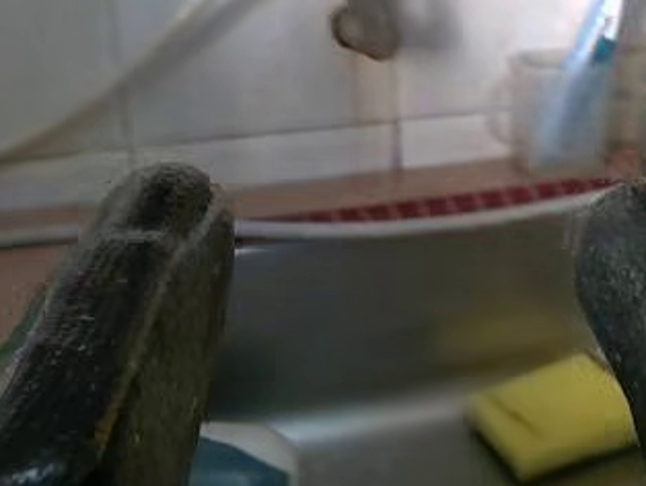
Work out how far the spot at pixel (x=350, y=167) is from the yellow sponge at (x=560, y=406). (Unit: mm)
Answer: 219mm.
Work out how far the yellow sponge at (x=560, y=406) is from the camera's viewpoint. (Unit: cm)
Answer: 55.3cm.
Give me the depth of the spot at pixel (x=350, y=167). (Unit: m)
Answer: 0.611m.
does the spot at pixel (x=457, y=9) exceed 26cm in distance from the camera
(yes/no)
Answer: Yes.
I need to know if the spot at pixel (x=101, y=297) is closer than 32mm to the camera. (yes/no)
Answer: No.
